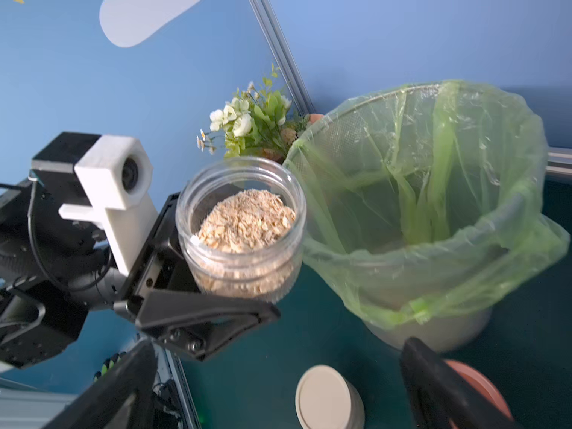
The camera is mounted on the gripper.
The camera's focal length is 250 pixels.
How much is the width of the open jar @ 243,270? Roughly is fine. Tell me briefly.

Approximately 3 inches.

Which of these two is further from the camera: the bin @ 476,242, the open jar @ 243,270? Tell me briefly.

The bin is the more distant one.

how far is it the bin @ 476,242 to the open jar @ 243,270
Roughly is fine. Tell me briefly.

Straight line: 7 inches.

